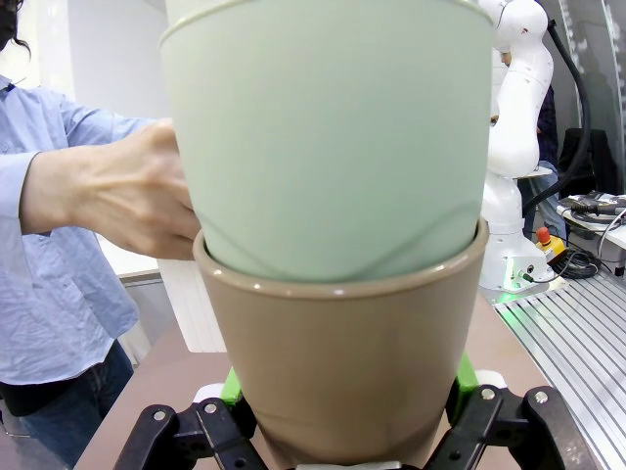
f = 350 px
How far away does point (275,391) sit from the point where this was shot? No need to be exact.
8 cm
How far away does point (414,219) sit from the point where this was shot? No need to be exact.
7 cm
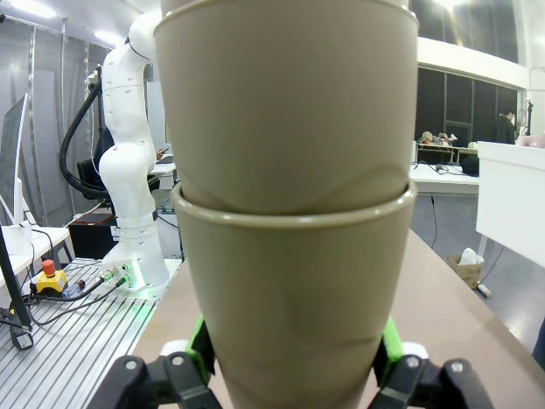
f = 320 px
How far away does point (109,391) sit from the point where this was shot? No need to be exact.
7 cm
How far away does point (524,31) sit from the point where this was shot? No need to be exact.
435 cm
